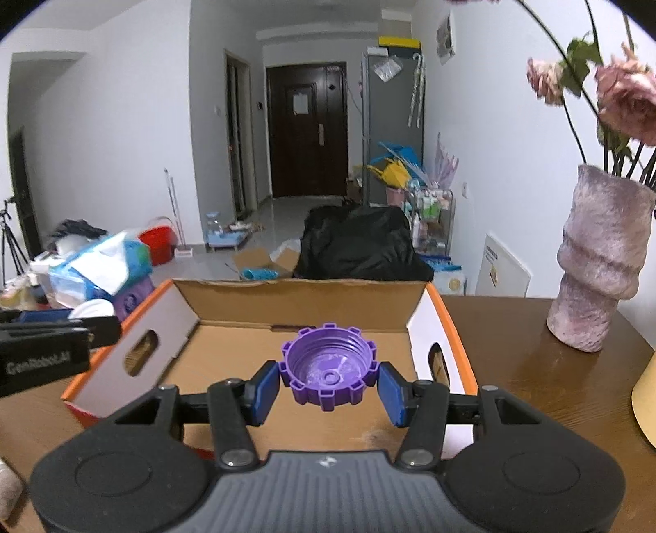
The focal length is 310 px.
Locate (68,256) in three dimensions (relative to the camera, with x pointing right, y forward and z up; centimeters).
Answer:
(-38.7, 32.8, 6.0)

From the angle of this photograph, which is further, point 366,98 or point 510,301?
point 366,98

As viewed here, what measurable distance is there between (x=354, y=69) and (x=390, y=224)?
355.4cm

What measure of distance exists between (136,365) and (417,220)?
1.723 meters

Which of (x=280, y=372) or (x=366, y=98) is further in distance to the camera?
(x=366, y=98)

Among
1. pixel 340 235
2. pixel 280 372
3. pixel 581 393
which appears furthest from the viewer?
pixel 340 235

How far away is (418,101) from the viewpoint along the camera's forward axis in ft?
7.315

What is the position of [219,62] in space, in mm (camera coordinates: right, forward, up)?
(-1122, 2297, 2405)

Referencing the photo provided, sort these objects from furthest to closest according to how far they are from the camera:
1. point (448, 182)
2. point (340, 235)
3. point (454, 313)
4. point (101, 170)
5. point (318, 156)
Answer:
point (318, 156), point (101, 170), point (448, 182), point (340, 235), point (454, 313)

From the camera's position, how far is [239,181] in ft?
11.171

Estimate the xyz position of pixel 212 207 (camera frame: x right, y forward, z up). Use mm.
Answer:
(-1119, 2708, 853)

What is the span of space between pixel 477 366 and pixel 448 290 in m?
1.271

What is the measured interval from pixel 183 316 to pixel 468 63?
69.71 inches

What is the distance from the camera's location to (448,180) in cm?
178.3

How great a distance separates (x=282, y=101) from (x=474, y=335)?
14.887 ft

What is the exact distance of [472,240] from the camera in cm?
142.5

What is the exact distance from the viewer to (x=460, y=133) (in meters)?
1.470

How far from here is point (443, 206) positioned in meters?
1.639

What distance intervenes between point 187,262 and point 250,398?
2702mm

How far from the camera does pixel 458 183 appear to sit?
159.4 cm

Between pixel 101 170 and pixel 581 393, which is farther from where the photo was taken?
pixel 101 170

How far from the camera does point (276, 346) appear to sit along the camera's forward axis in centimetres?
35.4

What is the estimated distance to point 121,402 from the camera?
9.00 inches
